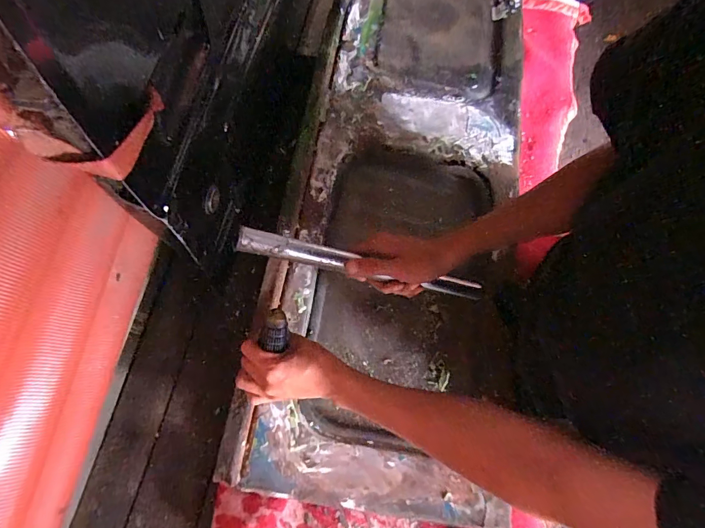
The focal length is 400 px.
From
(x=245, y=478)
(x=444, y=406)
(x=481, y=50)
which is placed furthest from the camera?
(x=481, y=50)

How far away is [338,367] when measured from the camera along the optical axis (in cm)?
47.8

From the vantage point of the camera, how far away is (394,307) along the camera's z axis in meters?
0.62

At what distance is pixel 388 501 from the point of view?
52.2cm

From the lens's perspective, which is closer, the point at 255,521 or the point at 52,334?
the point at 52,334

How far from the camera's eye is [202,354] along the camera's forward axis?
2.128 feet

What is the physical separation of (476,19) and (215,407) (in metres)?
0.88

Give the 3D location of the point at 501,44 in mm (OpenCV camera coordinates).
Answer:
(295, -437, 786)

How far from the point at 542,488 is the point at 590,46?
213.0 cm

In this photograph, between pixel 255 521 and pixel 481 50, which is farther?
pixel 481 50

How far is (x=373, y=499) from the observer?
52.0cm

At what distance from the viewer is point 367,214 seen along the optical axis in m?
0.66

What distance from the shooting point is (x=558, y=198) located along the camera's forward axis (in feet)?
1.52

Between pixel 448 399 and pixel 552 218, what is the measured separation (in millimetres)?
238

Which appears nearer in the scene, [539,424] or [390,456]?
[539,424]

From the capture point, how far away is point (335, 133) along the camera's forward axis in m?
0.68

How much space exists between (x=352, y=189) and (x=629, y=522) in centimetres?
51.8

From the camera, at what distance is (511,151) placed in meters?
0.70

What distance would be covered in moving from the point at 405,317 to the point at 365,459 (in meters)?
0.20

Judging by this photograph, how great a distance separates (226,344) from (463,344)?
37.6cm

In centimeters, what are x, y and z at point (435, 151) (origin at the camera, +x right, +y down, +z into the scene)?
(14.4, -19.5, 69.0)

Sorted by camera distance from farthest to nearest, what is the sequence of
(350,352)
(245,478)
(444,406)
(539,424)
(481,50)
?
(481,50) → (350,352) → (245,478) → (444,406) → (539,424)

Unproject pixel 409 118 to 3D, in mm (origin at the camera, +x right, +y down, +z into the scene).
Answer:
(101, -260, 708)
